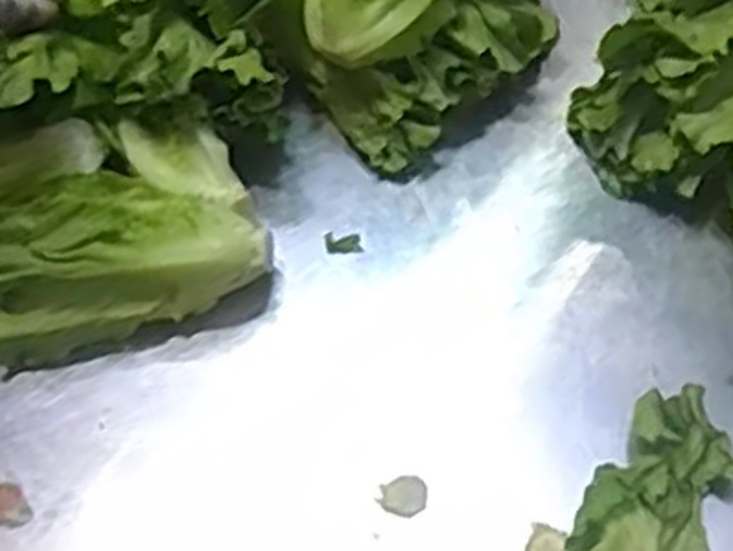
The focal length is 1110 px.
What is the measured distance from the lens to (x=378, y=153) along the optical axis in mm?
664

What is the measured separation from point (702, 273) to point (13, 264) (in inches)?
14.97

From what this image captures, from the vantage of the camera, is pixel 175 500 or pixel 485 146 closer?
pixel 175 500

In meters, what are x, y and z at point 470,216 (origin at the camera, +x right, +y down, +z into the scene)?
(0.063, -0.036, 0.657)

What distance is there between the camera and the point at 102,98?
62.9 centimetres

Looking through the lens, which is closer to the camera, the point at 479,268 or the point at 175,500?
the point at 175,500

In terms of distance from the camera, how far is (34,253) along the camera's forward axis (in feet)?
1.975

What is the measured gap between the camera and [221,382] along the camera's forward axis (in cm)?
60.5

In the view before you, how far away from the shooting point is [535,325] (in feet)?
2.008

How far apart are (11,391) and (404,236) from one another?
0.230 m

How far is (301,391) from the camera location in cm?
60.1

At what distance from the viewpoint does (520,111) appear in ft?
2.304

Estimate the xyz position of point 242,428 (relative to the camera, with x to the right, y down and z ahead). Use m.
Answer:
(-0.064, 0.080, 0.592)

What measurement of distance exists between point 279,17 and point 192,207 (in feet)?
0.458

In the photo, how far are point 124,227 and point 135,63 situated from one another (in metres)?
0.102

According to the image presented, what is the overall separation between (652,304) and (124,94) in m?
0.318

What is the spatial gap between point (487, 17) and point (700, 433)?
0.927 ft

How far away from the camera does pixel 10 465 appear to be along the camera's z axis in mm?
585

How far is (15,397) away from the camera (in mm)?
606

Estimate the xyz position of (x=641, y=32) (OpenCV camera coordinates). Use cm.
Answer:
(16.2, -14.3, 63.3)
